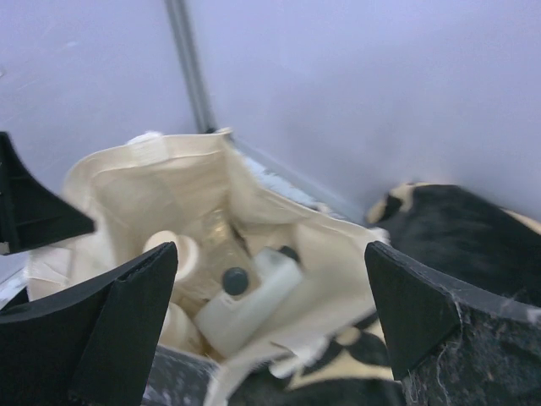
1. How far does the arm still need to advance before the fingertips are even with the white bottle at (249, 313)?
4 inches
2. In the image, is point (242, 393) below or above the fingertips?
Below
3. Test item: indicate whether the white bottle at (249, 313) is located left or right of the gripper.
Left
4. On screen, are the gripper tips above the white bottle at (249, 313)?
Yes
